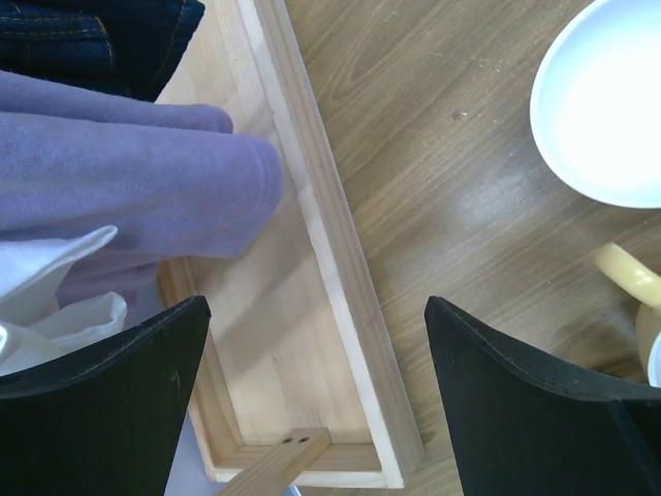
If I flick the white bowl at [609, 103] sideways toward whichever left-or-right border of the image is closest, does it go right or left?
right
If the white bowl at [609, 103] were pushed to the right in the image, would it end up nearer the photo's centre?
no
